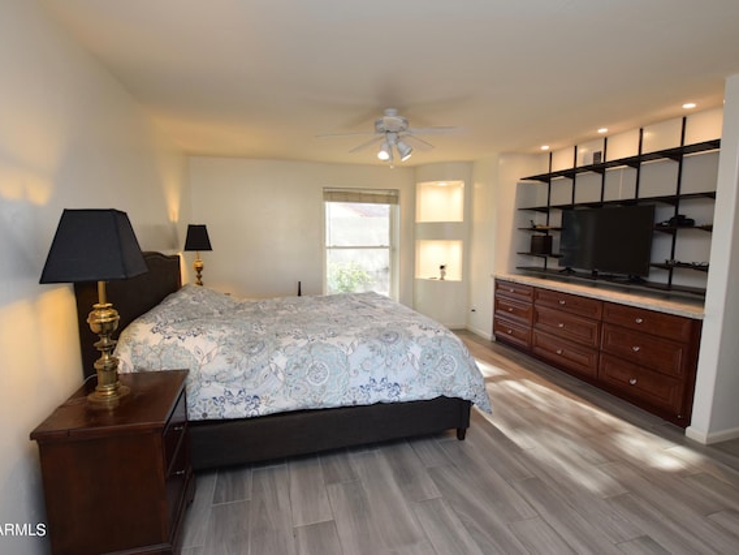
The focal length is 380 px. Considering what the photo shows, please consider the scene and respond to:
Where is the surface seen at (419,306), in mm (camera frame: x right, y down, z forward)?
(776, 453, 5926)

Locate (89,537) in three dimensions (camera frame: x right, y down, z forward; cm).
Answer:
(-108, 100, 148)

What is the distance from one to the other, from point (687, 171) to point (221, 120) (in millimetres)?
4092

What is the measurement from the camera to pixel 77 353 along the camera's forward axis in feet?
6.52

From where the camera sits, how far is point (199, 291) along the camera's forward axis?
3.36 metres

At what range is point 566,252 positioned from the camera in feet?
14.4

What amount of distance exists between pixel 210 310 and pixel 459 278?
3761 millimetres

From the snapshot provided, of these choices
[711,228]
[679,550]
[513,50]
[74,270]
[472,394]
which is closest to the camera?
[74,270]

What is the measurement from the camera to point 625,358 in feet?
10.7

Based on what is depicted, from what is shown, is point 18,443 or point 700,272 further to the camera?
point 700,272

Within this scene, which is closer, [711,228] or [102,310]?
[102,310]

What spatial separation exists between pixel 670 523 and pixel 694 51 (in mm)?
2514

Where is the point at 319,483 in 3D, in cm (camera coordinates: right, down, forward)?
(-29, 120, 224)

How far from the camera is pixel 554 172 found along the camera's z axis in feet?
14.9

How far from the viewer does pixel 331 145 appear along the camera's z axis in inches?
169

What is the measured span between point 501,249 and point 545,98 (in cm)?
241

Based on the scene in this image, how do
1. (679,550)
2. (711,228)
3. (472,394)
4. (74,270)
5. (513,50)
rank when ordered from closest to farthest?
(74,270)
(679,550)
(513,50)
(472,394)
(711,228)

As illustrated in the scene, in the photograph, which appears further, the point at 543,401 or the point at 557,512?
the point at 543,401

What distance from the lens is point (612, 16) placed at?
1803 millimetres

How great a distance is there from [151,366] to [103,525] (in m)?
0.83

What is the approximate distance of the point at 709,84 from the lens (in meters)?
2.59

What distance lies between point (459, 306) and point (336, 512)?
407 centimetres

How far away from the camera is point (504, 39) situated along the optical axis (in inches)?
79.4
